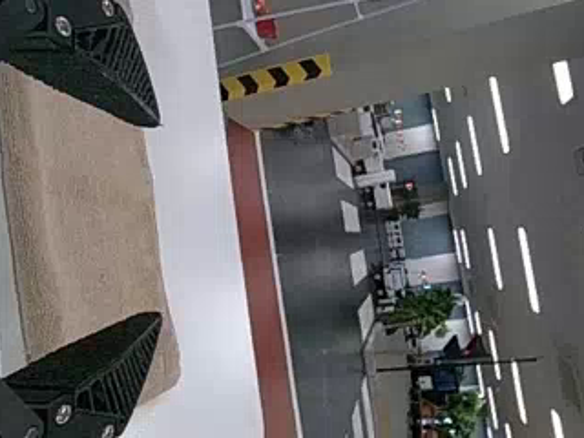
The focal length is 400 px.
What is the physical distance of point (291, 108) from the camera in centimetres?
270.6

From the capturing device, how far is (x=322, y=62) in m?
2.20

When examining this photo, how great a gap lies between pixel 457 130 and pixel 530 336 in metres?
4.42

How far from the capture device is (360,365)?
19.586ft

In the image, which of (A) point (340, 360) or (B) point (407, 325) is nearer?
(A) point (340, 360)

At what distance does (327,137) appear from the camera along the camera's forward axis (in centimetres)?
666.2

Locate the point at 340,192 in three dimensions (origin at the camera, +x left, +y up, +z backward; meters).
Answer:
(-0.852, 0.462, -6.889)

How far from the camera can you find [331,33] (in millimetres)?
2158

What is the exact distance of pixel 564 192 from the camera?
395.5 centimetres

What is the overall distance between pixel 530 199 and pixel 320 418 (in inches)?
152.27

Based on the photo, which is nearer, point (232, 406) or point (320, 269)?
point (232, 406)

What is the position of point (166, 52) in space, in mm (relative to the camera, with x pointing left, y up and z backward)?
(168, 226, -542)

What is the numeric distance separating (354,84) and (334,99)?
0.24 meters

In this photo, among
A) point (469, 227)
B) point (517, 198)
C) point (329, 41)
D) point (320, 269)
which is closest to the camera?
point (329, 41)

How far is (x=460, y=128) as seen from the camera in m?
8.30

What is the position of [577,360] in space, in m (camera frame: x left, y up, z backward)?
(-3.261, -1.617, -4.311)

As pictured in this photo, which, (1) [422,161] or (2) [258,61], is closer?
(2) [258,61]

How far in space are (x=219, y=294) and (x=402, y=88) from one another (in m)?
2.42

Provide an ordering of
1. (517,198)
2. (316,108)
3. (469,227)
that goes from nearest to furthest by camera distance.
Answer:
(316,108) < (517,198) < (469,227)

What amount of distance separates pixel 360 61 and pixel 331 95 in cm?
45.1

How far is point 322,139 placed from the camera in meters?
6.18

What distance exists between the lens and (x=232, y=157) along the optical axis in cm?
285.5

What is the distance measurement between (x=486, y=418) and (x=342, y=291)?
18.594 ft
